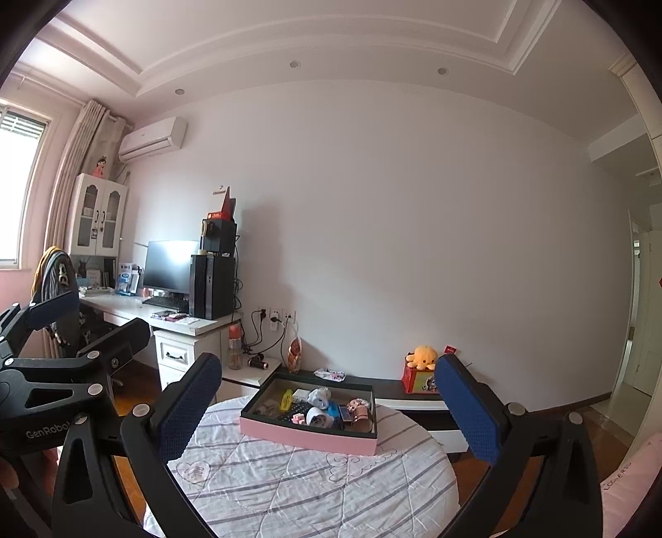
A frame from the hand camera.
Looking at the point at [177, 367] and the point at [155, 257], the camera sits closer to the point at [177, 367].
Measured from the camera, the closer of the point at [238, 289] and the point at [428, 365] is the point at [428, 365].
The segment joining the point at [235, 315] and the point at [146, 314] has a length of 0.6 meters.
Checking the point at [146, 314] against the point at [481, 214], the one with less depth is the point at [146, 314].
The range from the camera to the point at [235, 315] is 1.6 meters.
